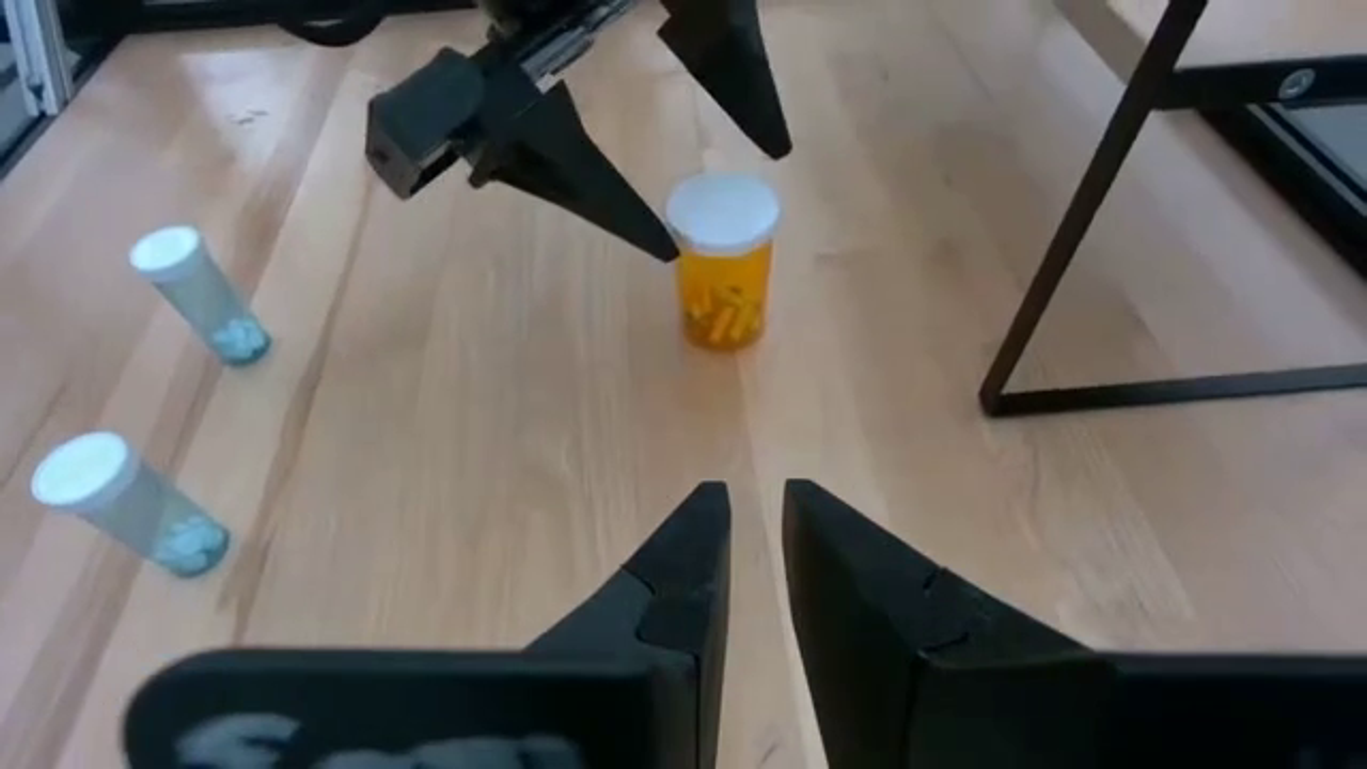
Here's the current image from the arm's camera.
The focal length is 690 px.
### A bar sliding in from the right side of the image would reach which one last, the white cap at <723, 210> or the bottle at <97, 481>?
the bottle

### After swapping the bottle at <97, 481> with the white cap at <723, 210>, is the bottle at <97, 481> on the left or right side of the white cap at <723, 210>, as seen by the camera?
right

